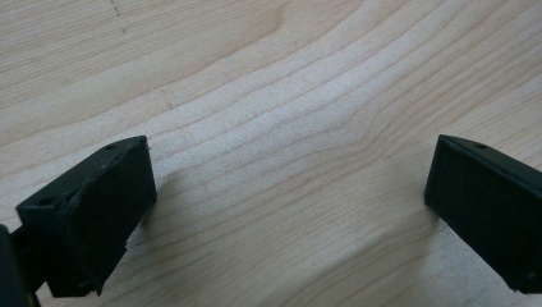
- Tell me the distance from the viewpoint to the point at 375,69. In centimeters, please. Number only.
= 11.7
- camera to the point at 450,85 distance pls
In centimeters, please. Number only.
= 11.5
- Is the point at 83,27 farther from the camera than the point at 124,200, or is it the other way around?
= point at 83,27
